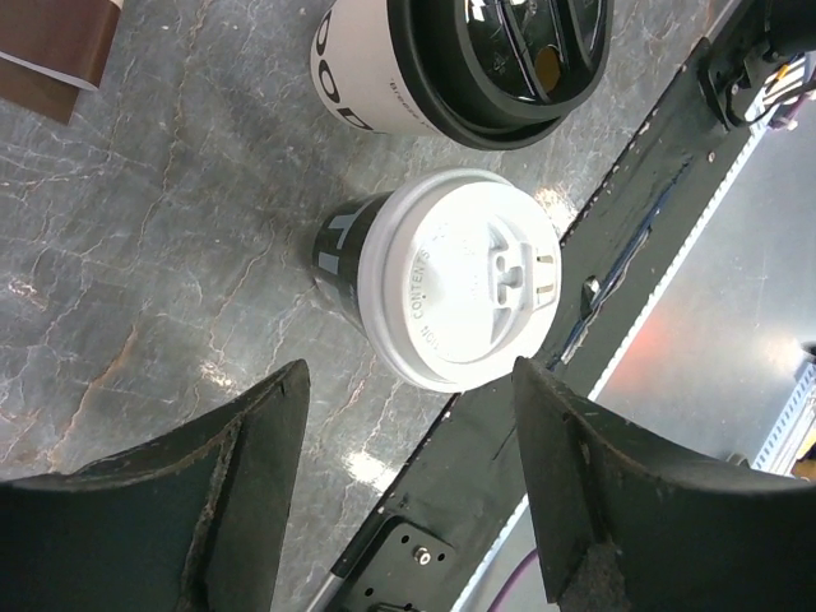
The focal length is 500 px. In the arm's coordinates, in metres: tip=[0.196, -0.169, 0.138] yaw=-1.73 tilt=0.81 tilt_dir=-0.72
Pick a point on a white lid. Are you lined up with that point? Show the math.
White lid: at (460, 283)
Spot straight below the gripper: (359, 339)
Error right in the image: about 0.038 m
Error up in the image: about 0.018 m
Image right, in the arm's axes = (cos(yaw), sin(yaw)) = (cos(-1.73), sin(-1.73)) = (-0.159, -0.987)
Image up, in the arm's axes = (-sin(yaw), cos(yaw)) = (0.987, -0.159)
Move = error right * image right + error up * image up = 0.038 * (-0.159, -0.987) + 0.018 * (0.987, -0.159) = (0.012, -0.040) m
Goal = tip + move = (0.196, -0.169) + (0.012, -0.040) = (0.208, -0.209) m
Length of the move = sqrt(0.012^2 + (-0.040)^2) = 0.042 m
Lined up (within 0.02 m)? 0.042 >= 0.02, so no
